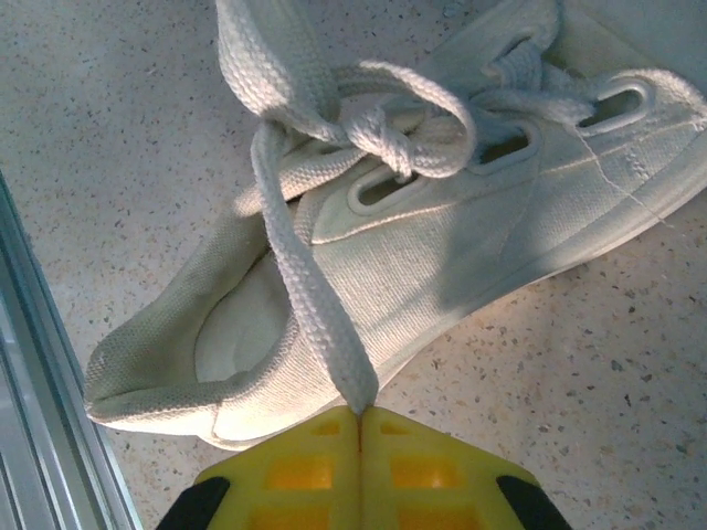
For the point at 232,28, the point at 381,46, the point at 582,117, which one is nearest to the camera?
the point at 232,28

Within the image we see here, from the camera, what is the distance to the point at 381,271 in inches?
4.62

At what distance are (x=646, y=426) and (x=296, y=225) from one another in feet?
0.455

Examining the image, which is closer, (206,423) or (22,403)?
(206,423)

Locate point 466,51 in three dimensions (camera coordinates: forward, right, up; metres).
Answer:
(0.146, 0.038, 0.074)

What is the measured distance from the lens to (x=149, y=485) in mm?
223

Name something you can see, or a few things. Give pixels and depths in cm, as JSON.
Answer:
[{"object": "knot", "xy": [387, 138], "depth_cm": 10.7}]

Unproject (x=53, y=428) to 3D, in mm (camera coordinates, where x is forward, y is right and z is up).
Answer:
(256, -181, -96)

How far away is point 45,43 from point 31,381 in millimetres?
246

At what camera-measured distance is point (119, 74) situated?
282 millimetres

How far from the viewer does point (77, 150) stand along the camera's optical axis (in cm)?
28.7

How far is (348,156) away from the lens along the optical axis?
10.9 cm

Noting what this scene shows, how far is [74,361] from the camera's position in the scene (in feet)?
0.849

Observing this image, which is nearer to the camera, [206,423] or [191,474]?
[206,423]

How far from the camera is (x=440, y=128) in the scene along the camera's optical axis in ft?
0.375

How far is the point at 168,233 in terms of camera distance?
0.804ft

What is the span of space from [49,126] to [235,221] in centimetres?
26.8

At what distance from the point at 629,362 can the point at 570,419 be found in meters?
0.029
